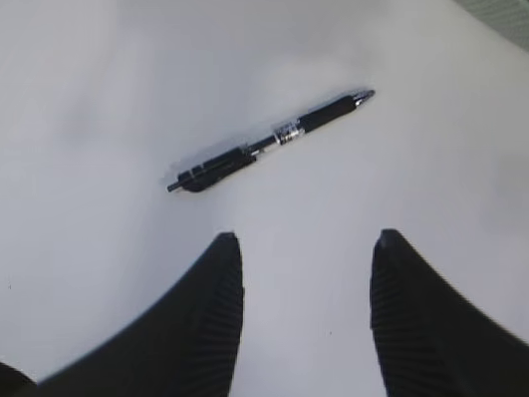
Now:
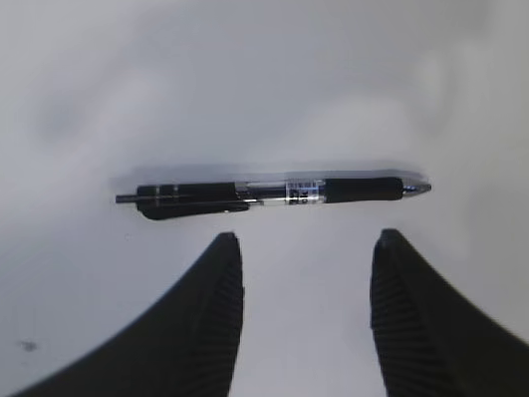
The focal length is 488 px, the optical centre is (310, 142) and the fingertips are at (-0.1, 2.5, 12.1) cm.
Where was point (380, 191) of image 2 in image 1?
[339, 108]
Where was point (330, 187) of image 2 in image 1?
[303, 121]
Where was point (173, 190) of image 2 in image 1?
[201, 167]
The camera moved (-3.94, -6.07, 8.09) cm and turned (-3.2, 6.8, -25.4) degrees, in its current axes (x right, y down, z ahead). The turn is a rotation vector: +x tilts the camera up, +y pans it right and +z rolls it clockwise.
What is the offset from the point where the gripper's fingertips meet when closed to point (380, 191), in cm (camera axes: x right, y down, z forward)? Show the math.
Same point in image 1: (339, 108)
Lens distortion: small
With the camera's turn undone = (339, 108) rotated by (3.2, -6.8, 25.4) degrees = (301, 85)
Disparity in y = 85 − 191 = -106 px
Pixels from centre = 85 − 142 = -57 px
Depth = (focal length × move down − pixels from centre × move ahead) / disparity = (488 × (-6.07) − (-57) × 8.09) / (-106) = (-2962.16 − (-461.13)) / (-106) = -2501.03 / (-106) = 23.6 cm
Right of the camera = (x − centre x) × depth / focal length = (380 − 310) × 23.6 / 488 = 3.4 cm
Down from the camera = (y − centre y) × depth / focal length = (191 − 142) × 23.6 / 488 = 2.4 cm
Offset = (right, down, depth) − fingertips = (3.4, 2.4, 23.6) − (-0.1, 2.5, 12.1) = (3.5, -0.1, 11.5) cm
Would closing now pinch that exact spot? no
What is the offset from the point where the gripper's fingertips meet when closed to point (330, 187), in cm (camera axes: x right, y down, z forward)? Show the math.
Same point in image 1: (303, 121)
Lens distortion: small
With the camera's turn undone = (303, 121) rotated by (3.2, -6.8, 25.4) degrees = (262, 80)
Disparity in y = 80 − 187 = -107 px
Pixels from centre = 80 − 142 = -62 px
Depth = (focal length × move down − pixels from centre × move ahead) / disparity = (488 × (-6.07) − (-62) × 8.09) / (-107) = (-2962.16 − (-501.58)) / (-107) = -2460.58 / (-107) = 23.0 cm
Right of the camera = (x − centre x) × depth / focal length = (330 − 310) × 23.0 / 488 = 0.9 cm
Down from the camera = (y − centre y) × depth / focal length = (187 − 142) × 23.0 / 488 = 2.1 cm
Offset = (right, down, depth) − fingertips = (0.9, 2.1, 23.0) − (-0.1, 2.5, 12.1) = (1.0, -0.4, 10.9) cm
Would closing now pinch that exact spot? no
